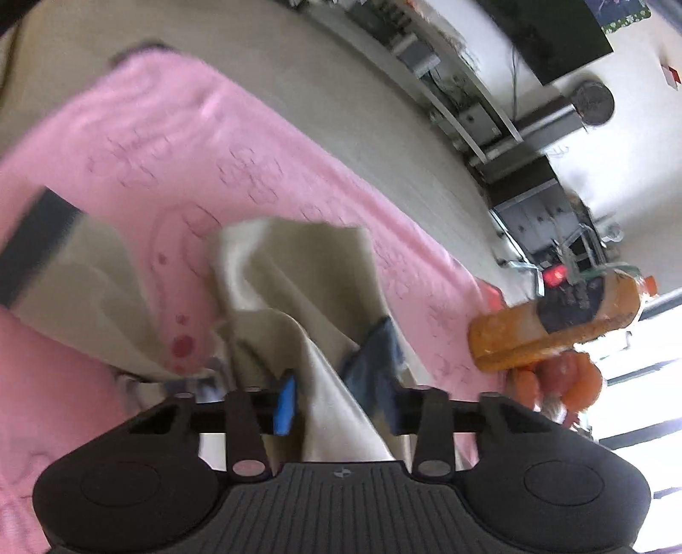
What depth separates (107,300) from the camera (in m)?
0.153

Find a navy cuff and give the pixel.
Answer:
[33, 243]

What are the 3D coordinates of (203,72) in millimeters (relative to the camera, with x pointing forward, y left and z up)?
(253, 154, 249)

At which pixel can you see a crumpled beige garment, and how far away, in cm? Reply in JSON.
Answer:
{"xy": [298, 272], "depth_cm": 23.1}

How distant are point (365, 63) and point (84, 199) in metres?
2.023

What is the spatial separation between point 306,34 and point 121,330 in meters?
1.841

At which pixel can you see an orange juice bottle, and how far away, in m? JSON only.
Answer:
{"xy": [554, 328], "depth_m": 0.340}

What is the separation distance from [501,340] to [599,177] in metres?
2.538

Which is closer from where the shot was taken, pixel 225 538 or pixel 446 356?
pixel 225 538

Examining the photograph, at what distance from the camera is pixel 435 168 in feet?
5.205

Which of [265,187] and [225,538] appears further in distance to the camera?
[265,187]

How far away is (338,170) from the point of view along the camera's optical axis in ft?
1.143

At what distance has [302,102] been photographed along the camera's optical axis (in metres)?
1.017

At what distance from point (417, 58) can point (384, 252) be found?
1753 mm

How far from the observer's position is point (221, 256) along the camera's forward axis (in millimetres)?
196

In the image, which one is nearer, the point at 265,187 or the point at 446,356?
the point at 265,187

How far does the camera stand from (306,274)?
234 mm

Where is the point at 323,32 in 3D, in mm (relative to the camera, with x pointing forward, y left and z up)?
(1406, 129, 1630)

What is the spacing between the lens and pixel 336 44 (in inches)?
56.64

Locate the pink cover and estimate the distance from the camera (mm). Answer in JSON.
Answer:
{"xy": [170, 141], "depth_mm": 217}

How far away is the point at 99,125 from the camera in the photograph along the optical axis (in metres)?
0.172
